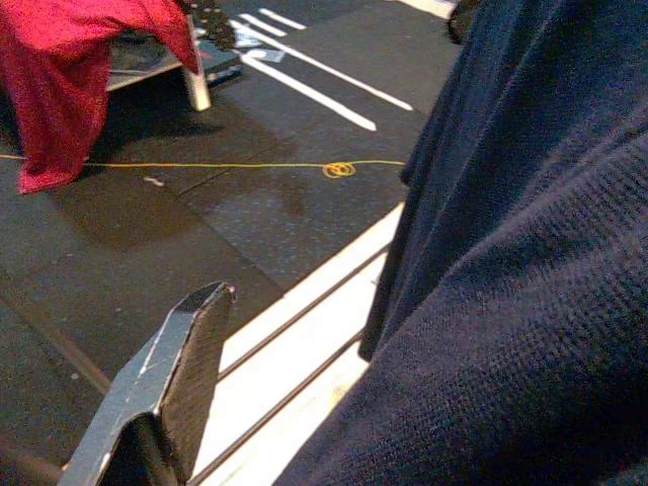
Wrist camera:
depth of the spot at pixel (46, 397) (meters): 0.794
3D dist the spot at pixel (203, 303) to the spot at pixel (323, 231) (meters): 0.960
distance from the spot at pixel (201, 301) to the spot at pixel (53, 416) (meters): 0.899
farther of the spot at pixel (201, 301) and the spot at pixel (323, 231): spot at pixel (323, 231)
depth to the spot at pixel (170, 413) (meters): 0.069
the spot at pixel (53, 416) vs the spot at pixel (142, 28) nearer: spot at pixel (53, 416)
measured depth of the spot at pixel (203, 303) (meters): 0.091
